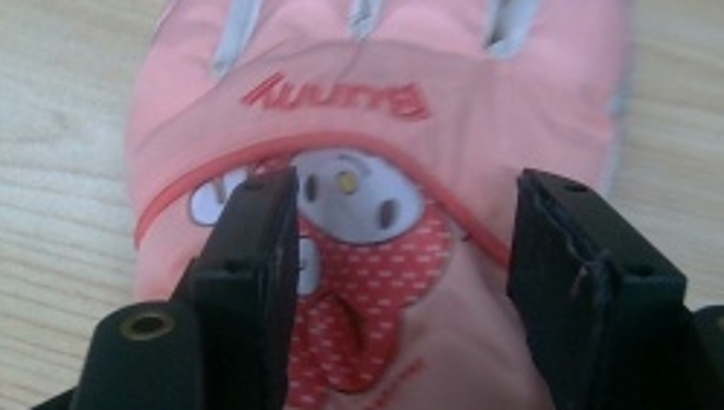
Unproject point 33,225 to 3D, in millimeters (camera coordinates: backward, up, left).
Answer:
(-145, -5, 77)

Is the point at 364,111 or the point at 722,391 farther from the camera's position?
the point at 364,111

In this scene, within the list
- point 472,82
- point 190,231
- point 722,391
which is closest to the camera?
point 722,391

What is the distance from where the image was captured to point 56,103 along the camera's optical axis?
157mm

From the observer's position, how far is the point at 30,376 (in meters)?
0.133

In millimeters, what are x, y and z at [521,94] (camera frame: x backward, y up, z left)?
(-113, 20, -28)

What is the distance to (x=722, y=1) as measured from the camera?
0.612 ft

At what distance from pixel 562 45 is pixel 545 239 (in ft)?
0.195

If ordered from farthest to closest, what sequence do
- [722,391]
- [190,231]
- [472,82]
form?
[472,82] > [190,231] > [722,391]

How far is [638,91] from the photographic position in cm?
17.2

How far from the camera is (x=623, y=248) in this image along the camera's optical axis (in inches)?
2.99

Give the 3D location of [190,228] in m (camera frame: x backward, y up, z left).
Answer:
(-0.098, -0.004, 0.027)

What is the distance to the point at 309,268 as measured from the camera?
96mm

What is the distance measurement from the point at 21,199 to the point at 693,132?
6.72 inches

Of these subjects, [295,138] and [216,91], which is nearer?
[295,138]

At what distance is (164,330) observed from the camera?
68 millimetres

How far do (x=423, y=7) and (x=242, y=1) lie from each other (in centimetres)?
4.1

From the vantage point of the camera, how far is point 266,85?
12.2 cm

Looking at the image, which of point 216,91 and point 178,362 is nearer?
point 178,362

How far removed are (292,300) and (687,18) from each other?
155 millimetres

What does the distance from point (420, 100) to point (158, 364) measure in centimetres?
7.5

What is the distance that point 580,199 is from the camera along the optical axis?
8.9cm

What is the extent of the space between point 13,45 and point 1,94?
1.5cm
